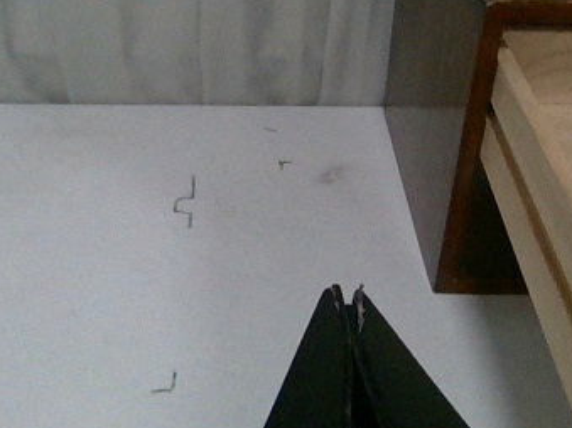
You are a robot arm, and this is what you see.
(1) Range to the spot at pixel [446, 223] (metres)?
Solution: 0.441 m.
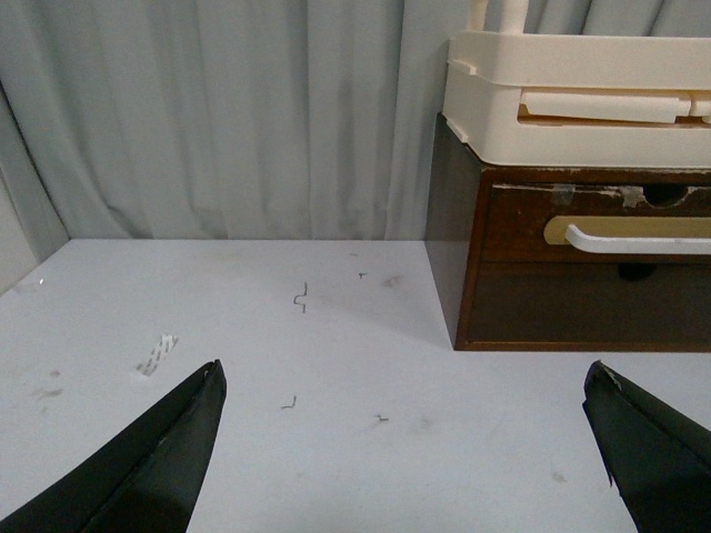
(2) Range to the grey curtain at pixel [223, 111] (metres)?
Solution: 0.602 m.
